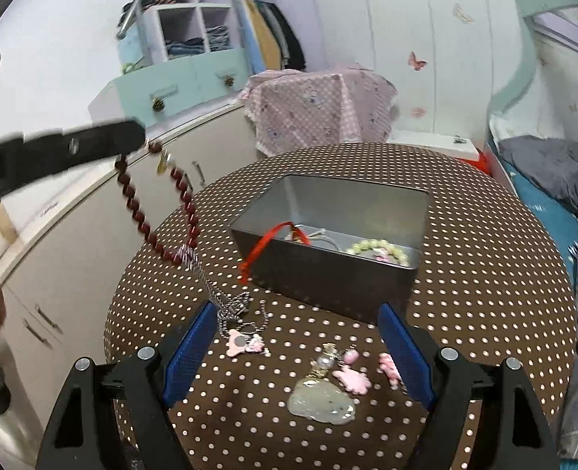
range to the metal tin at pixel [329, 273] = 15.6 centimetres.
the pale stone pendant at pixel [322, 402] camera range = 12.5 centimetres.
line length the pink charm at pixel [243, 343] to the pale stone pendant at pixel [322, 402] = 7.4 centimetres.
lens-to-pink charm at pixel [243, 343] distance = 17.1 centimetres.
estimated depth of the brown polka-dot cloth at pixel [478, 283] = 16.8 centimetres.
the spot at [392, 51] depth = 110.7 centimetres.
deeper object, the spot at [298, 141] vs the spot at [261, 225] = The spot at [298, 141].
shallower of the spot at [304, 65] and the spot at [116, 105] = The spot at [116, 105].
